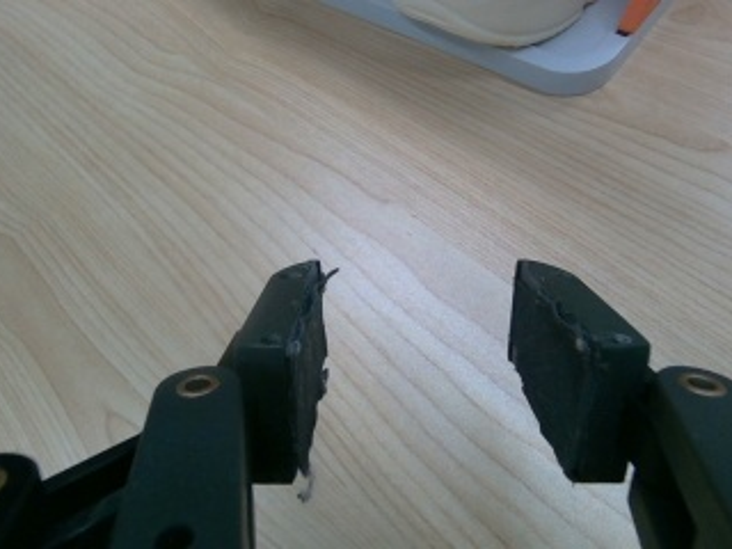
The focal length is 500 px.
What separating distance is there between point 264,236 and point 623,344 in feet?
0.511

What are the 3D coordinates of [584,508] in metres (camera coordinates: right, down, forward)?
(0.062, 0.067, 0.139)

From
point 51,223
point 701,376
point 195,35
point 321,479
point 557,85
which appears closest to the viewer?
point 701,376

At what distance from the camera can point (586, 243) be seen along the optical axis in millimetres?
174

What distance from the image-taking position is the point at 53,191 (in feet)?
0.781

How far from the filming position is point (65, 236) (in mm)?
223

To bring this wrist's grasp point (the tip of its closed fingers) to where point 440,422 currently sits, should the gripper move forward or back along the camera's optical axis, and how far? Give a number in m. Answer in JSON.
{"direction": "forward", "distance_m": 0.045}

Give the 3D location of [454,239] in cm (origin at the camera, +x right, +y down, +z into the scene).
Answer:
(3.3, -1.3, 18.5)

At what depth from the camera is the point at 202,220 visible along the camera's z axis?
0.212 metres

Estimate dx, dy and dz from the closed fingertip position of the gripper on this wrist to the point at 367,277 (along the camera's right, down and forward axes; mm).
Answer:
(-11, -5, 73)

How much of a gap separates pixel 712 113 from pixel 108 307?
0.819 feet

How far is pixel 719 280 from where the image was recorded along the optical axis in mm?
160

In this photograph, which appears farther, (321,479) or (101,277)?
(101,277)

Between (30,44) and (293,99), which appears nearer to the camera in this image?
(293,99)

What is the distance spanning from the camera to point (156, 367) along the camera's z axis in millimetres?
186

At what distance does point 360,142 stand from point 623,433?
0.551 feet

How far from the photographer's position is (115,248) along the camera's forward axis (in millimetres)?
214

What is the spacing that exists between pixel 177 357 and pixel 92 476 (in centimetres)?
12.7

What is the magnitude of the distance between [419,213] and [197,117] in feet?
0.408

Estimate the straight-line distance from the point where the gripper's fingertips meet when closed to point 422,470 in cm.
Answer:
6.7

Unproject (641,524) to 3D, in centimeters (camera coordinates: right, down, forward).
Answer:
(3.8, 3.4, 6.7)

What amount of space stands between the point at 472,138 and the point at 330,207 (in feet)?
0.213

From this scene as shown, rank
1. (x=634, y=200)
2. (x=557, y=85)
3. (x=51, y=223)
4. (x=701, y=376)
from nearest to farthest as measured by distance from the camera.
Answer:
1. (x=701, y=376)
2. (x=634, y=200)
3. (x=557, y=85)
4. (x=51, y=223)

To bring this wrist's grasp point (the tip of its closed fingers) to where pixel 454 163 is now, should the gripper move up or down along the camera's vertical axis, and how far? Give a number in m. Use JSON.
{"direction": "up", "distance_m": 0.051}

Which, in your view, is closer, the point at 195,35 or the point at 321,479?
the point at 321,479

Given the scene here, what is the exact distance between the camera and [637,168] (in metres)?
0.184

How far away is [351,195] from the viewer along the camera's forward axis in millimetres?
203
